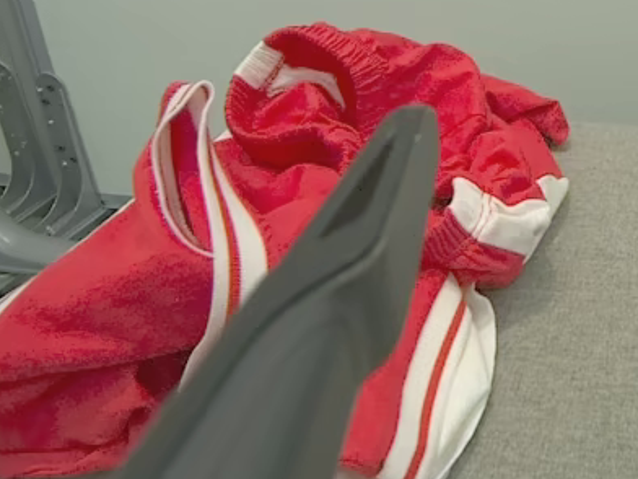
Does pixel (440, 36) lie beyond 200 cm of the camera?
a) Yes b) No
b
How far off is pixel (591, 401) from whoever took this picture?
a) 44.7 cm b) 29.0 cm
b
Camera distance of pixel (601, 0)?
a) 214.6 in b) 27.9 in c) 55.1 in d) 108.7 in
b
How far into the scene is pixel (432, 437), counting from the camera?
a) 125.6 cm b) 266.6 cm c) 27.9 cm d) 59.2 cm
c
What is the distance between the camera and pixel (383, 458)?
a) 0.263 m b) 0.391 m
a
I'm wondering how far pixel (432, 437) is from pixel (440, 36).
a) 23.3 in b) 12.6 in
a
